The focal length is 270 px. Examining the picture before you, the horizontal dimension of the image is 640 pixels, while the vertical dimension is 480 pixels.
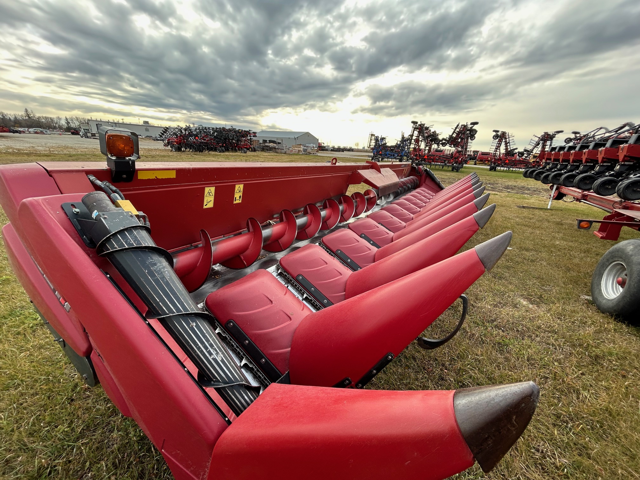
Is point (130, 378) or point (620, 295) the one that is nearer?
point (130, 378)

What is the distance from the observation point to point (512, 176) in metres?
20.9

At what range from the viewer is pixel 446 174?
17672 millimetres

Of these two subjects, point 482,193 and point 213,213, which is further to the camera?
point 482,193

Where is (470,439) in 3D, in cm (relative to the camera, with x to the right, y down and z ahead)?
(27, 36, 49)

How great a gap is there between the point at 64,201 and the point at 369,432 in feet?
3.83

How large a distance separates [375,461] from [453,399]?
0.64 feet

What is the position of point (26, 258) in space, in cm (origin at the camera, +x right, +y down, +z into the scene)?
(-138, 9, 129)

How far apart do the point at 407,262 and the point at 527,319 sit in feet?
6.16

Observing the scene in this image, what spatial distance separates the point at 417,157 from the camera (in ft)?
61.8

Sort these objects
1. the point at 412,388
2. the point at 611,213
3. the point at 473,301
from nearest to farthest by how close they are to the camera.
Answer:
1. the point at 412,388
2. the point at 473,301
3. the point at 611,213

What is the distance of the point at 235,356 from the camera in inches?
53.5

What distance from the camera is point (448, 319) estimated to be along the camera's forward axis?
240 cm

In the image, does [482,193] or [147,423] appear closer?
[147,423]

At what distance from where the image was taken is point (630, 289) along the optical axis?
2.32 meters

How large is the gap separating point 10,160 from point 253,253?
1157 centimetres

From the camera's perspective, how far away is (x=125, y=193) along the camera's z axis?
1.56 metres

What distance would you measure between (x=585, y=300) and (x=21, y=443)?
4397 mm

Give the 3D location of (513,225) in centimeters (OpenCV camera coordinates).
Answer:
(413, -30, 586)

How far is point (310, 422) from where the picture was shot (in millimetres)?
592

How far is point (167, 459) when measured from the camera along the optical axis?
2.59 feet

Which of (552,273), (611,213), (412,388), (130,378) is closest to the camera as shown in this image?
(130,378)

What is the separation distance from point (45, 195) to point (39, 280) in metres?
0.38
